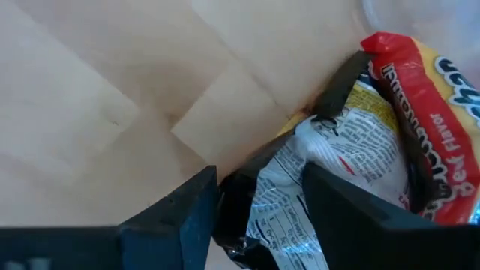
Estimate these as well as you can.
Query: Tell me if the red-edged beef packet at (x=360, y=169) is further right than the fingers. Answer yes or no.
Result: Yes.
